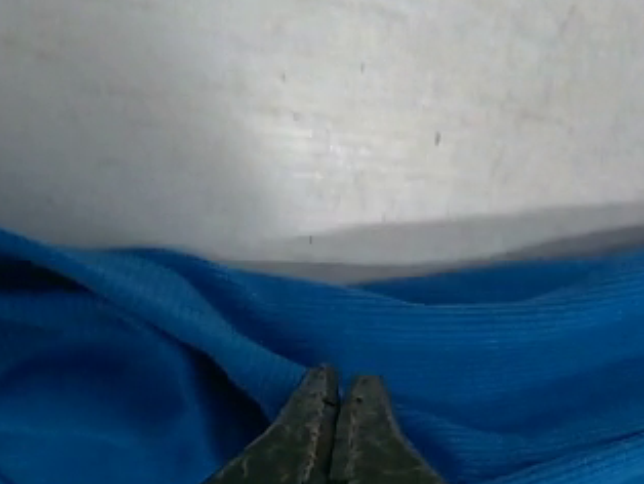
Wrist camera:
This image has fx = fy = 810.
lens-to-spot at (x=392, y=25) distance (inches) = 6.4
the spot at (x=81, y=23) depth from viewpoint (inches) = 5.8
camera proximity the spot at (x=52, y=388) vs the spot at (x=554, y=357) = spot at (x=52, y=388)
the spot at (x=165, y=214) distance from lens (inches) = 6.6
the spot at (x=136, y=335) depth estimate (inches) = 6.7
the spot at (x=105, y=402) depth from viewpoint (inches) = 6.9
Distance (the spot at (x=165, y=214), the spot at (x=392, y=25)) (inches) = 2.3
